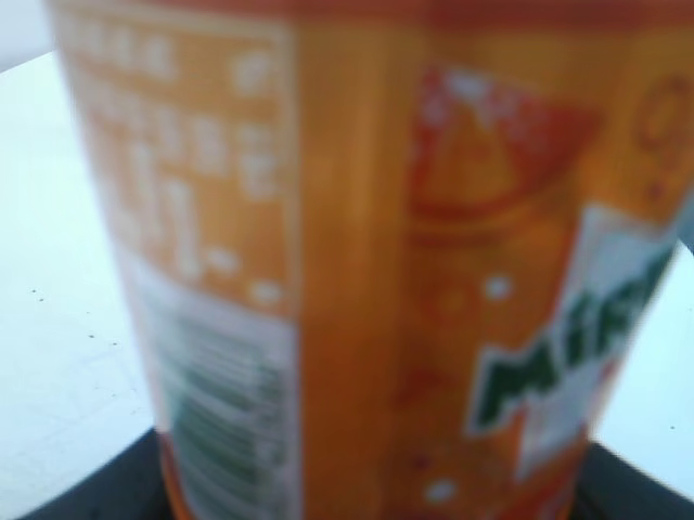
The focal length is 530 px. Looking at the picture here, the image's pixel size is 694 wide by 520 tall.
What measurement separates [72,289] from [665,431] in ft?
0.888

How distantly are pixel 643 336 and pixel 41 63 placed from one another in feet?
2.048

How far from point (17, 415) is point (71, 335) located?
4.8cm

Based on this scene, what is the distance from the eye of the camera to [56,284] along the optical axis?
26.7cm

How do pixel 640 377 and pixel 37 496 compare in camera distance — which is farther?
pixel 640 377

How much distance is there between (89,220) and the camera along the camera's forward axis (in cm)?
32.1

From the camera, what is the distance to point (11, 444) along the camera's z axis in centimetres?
18.3

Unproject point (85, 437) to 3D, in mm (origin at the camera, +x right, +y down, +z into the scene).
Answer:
(-94, 70, 192)

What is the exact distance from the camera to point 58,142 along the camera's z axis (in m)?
0.412

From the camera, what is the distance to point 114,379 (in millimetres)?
218

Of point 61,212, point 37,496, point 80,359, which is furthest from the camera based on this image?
point 61,212

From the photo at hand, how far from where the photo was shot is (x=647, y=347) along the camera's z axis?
0.254 meters

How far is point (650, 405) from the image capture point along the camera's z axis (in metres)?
0.222

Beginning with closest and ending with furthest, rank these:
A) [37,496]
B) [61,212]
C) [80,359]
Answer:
[37,496] < [80,359] < [61,212]

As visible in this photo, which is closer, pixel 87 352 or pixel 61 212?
pixel 87 352

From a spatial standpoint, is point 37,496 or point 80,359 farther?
point 80,359

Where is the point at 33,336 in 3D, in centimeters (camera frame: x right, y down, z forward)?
(-13.7, 4.1, 23.4)

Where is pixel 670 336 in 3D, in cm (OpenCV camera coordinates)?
(15.6, 4.5, 26.0)

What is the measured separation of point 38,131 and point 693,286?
470mm

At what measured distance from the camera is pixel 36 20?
0.634 meters

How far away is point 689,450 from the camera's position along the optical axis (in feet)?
0.668

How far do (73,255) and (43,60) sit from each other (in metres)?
0.420

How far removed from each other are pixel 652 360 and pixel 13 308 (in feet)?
0.966
